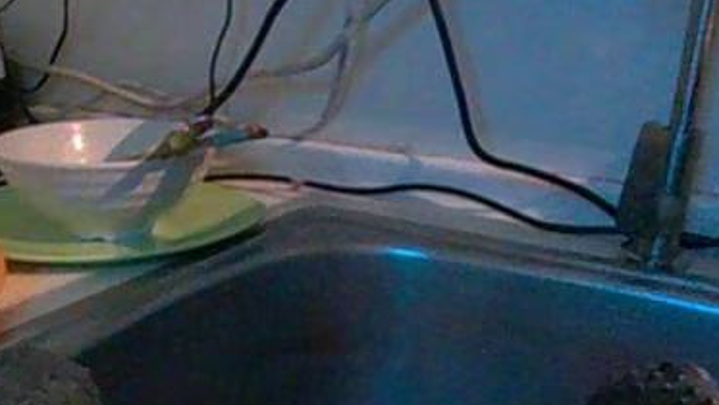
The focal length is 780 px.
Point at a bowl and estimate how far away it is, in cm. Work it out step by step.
Location: (79, 174)
Edge pixels: (6, 179), (195, 179)
Apparent span = 195 − 6 = 189 px
Real span ≈ 12.7 cm
Depth = focal length × real span / apparent span = 780 × 12.7 / 189 = 52.4 cm
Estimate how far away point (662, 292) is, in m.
0.488
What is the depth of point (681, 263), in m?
0.527
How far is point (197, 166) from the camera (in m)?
0.533
